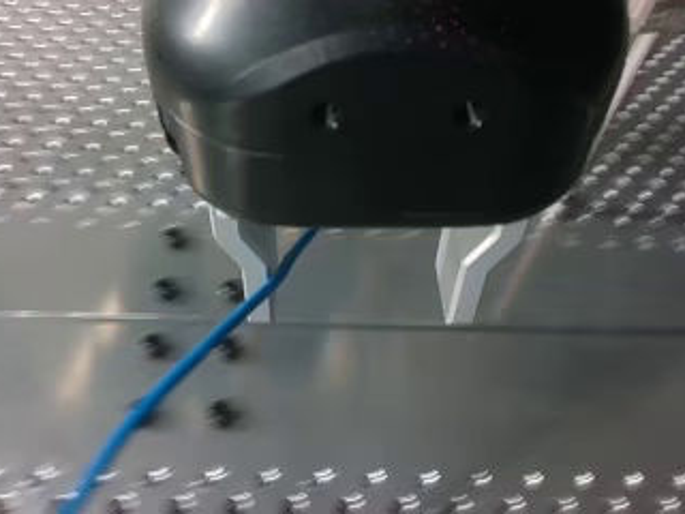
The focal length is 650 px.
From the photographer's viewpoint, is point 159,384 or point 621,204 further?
point 621,204

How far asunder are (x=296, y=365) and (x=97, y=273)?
0.331ft

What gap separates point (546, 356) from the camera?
28.8 cm

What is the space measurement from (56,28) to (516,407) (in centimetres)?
35.7

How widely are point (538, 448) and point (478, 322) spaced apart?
0.202ft

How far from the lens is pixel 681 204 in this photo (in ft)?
1.199

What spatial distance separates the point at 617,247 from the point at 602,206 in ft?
0.094

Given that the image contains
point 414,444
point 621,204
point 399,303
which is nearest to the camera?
point 414,444

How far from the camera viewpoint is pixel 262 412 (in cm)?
25.4

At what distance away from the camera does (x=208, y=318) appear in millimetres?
280

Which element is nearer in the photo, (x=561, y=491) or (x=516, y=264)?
(x=561, y=491)

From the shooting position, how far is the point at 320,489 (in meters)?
0.237

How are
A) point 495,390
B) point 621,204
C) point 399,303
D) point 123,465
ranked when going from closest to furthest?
point 123,465, point 495,390, point 399,303, point 621,204

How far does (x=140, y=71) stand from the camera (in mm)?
392

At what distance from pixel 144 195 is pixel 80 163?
0.042 meters

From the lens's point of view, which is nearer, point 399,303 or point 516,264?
point 399,303

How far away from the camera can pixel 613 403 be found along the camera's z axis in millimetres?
276

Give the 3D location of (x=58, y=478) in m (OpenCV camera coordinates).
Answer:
(-0.101, 0.079, 0.227)

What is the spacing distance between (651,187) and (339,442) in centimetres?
23.8

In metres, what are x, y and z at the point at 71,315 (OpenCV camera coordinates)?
(-0.116, 0.025, 0.273)

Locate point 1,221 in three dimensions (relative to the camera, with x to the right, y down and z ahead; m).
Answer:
(-0.162, -0.017, 0.302)

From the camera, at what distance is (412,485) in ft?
0.794

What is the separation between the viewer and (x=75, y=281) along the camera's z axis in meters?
0.285
